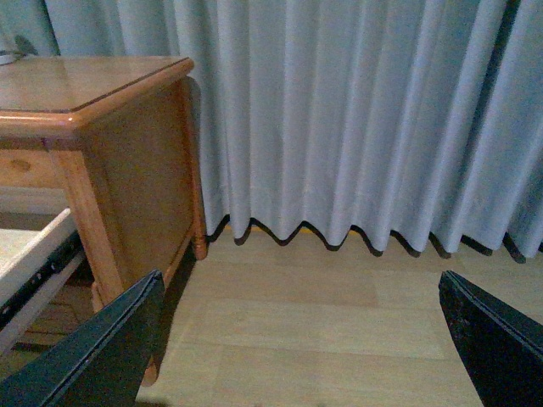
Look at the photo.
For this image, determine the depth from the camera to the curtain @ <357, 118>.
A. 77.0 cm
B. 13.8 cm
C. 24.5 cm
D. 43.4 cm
A
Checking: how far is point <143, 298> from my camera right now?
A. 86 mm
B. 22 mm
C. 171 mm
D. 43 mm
A
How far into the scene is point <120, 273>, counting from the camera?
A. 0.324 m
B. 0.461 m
B
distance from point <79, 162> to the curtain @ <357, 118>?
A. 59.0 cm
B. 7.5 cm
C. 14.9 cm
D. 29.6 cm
A
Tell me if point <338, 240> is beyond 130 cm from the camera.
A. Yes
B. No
B
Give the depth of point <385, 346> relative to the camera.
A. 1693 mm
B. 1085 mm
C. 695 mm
C
